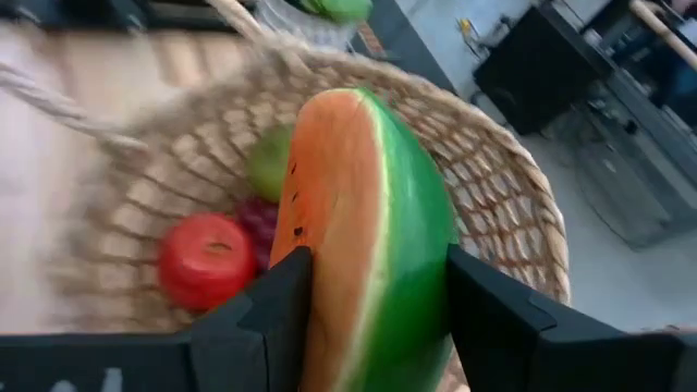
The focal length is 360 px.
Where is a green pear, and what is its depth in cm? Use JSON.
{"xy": [267, 162], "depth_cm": 32.7}
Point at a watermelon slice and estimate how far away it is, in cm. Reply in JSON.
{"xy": [366, 210], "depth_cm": 8.3}
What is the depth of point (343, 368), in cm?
7.6
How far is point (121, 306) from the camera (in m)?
0.262
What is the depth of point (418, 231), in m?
0.084
